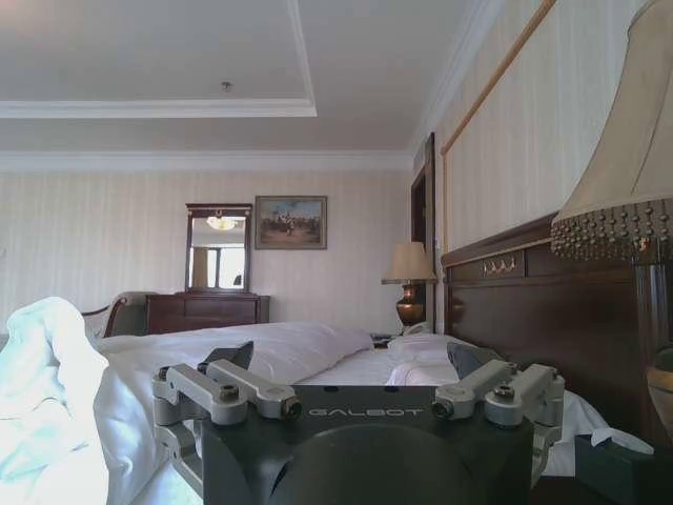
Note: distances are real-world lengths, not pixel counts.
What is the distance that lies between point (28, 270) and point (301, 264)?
2.996 meters

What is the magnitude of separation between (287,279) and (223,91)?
194.5 centimetres

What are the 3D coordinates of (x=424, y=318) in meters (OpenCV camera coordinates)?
(0.718, 0.491, 3.211)

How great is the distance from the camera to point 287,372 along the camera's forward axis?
1.474 metres

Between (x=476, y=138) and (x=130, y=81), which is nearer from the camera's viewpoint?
(x=476, y=138)

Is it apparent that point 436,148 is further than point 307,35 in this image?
Yes

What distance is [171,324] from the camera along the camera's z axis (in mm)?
3926

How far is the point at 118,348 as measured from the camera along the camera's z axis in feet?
4.123

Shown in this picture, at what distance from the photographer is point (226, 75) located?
10.253 feet

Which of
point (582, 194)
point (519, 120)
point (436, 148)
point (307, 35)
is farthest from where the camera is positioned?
point (436, 148)

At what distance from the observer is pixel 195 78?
124.57 inches

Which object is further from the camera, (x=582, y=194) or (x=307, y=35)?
(x=307, y=35)

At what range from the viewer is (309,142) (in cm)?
420.6

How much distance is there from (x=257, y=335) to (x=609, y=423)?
3.653 ft

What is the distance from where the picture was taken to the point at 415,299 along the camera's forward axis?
10.050 feet

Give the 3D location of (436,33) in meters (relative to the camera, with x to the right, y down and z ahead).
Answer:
(0.624, -1.321, 2.436)

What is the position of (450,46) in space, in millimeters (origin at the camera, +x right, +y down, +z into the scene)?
(739, -1300, 2556)

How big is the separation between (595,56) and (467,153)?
122.7cm

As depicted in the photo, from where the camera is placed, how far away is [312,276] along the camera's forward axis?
438.1cm

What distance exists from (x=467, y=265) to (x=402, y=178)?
7.882 feet

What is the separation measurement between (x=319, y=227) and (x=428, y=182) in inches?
56.14

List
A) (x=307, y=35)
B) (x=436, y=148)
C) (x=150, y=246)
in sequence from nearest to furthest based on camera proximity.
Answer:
(x=307, y=35) < (x=436, y=148) < (x=150, y=246)

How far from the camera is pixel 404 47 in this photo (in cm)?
258.4
